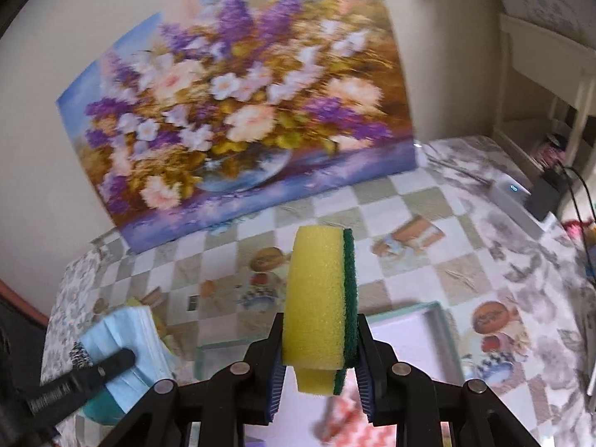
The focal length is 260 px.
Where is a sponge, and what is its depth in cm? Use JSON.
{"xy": [320, 332], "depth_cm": 9.5}
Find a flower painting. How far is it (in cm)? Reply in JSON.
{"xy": [260, 92], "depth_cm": 30.4}
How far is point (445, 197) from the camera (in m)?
0.346
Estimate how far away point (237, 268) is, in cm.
36.7
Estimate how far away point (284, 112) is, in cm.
32.6
